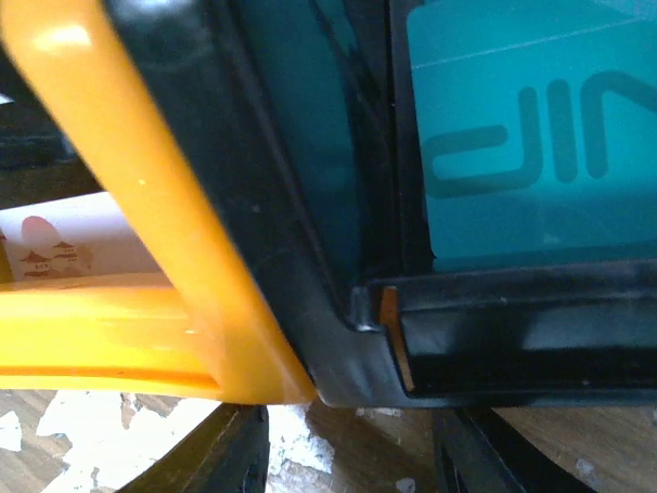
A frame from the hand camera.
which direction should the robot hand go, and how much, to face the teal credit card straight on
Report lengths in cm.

4.1cm right, 6.3cm up.

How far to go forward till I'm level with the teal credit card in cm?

1.8cm.

